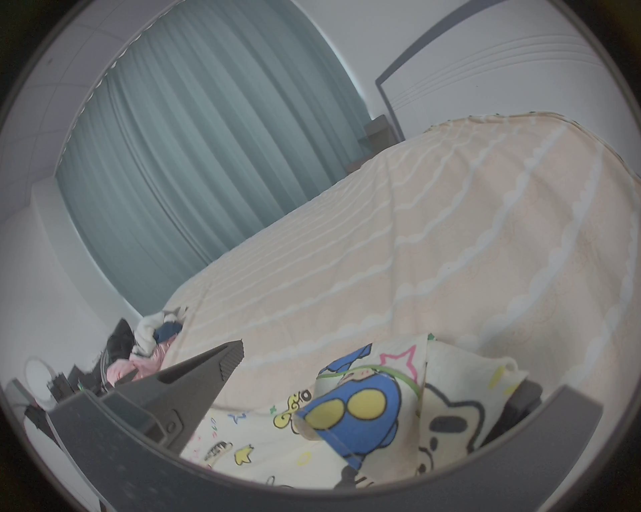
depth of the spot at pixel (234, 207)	48 inches
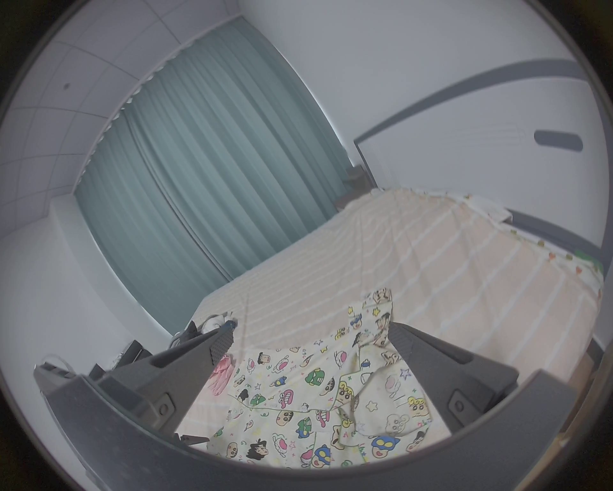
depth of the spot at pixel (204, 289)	68 inches
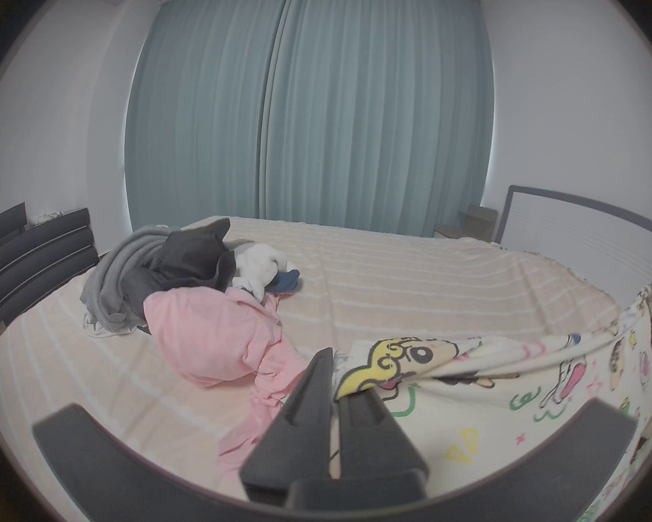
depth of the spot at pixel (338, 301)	16 inches
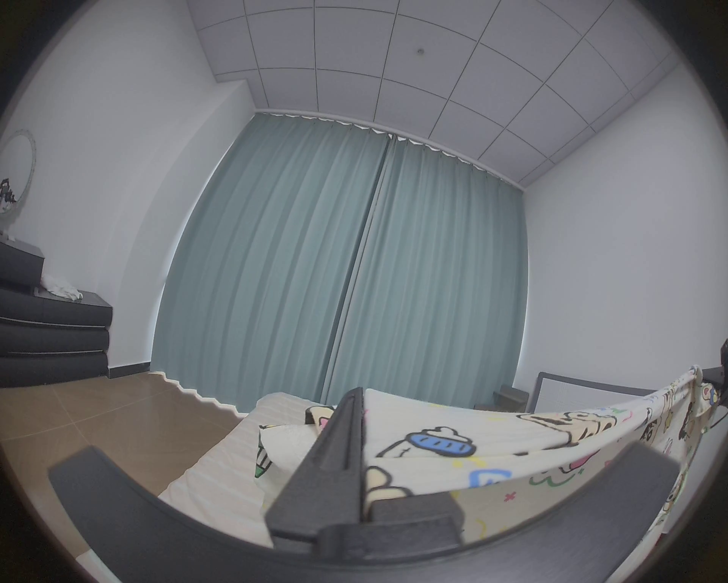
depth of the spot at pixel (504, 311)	62 inches
